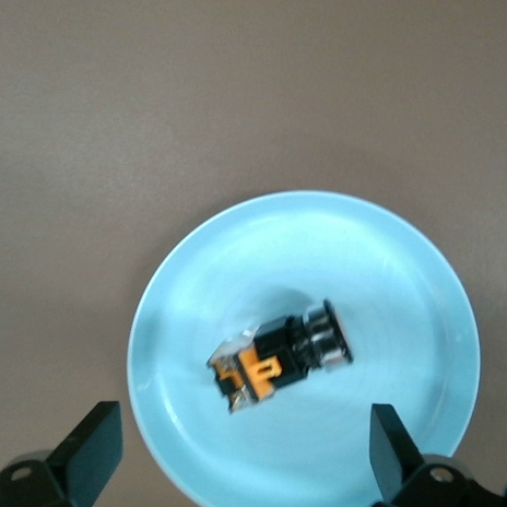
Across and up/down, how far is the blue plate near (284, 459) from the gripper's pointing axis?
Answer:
17 mm right and 55 mm down
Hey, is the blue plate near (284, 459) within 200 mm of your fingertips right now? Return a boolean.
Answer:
true
